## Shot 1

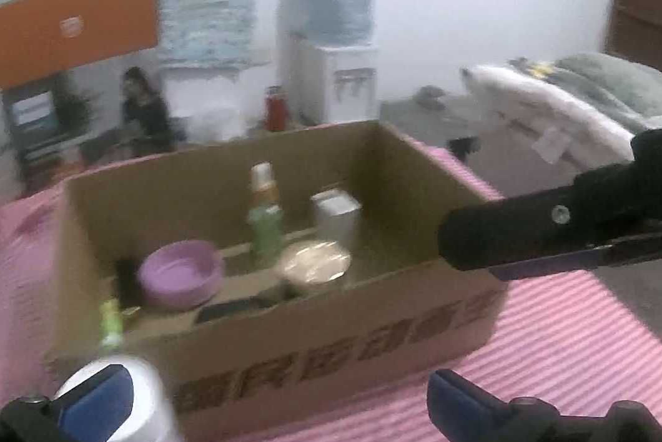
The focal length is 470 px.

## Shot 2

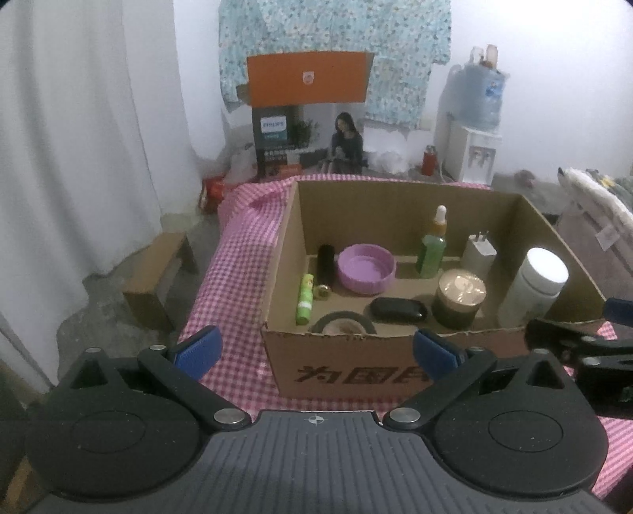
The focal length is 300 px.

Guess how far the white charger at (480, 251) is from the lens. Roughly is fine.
13 inches
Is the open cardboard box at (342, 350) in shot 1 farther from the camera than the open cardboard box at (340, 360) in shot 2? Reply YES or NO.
YES
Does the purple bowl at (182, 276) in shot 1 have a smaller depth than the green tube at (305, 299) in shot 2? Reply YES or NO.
NO
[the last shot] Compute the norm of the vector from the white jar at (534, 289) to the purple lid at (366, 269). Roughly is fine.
8 inches
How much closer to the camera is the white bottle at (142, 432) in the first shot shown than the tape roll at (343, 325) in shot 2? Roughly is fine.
4 inches
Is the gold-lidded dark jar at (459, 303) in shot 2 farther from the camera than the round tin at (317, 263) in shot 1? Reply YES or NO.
NO
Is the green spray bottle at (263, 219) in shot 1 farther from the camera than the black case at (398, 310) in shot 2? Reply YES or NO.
YES
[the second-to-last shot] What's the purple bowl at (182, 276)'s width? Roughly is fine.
3 inches
